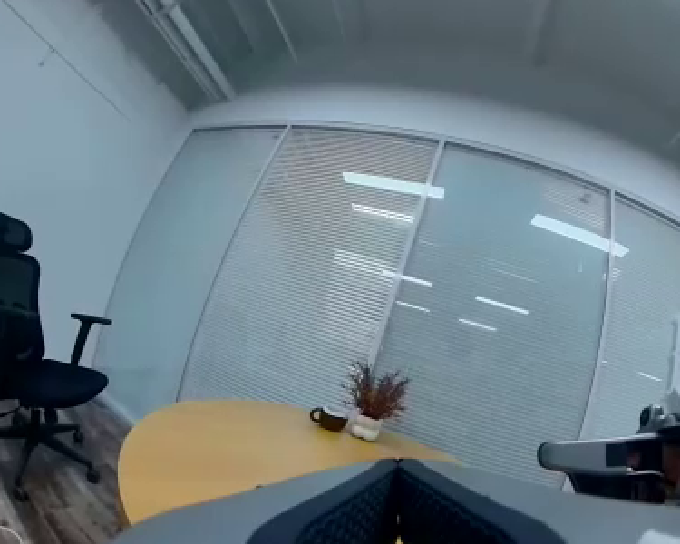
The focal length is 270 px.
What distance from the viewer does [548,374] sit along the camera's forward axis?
977mm

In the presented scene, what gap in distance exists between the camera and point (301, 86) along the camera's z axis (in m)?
2.260

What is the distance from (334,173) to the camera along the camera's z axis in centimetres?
175.4

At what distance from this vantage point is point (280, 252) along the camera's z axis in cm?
163.7

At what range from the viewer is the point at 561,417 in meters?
0.880

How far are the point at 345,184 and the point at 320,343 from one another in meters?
0.966

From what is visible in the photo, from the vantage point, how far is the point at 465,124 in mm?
1655

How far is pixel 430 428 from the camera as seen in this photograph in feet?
3.449

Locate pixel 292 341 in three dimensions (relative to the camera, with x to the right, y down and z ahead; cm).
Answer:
(-25.3, 35.8, 141.3)

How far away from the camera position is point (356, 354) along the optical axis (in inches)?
50.87

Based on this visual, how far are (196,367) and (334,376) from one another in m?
0.877

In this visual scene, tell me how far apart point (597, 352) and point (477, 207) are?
1007 mm

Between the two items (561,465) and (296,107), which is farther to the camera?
(296,107)

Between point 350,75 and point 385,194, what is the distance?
1.359 m

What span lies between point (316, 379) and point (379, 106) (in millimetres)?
1895

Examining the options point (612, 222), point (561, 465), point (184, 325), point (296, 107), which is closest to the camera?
point (561, 465)

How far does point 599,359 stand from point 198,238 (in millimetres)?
2514

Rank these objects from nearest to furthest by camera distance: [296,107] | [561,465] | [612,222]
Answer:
1. [561,465]
2. [612,222]
3. [296,107]

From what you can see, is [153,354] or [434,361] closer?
[434,361]

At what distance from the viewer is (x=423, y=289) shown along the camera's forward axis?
1.314m

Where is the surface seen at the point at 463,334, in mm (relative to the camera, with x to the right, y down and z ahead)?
(578, 286, 1174)

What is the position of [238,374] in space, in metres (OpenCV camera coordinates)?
(-0.577, 0.543, 1.438)
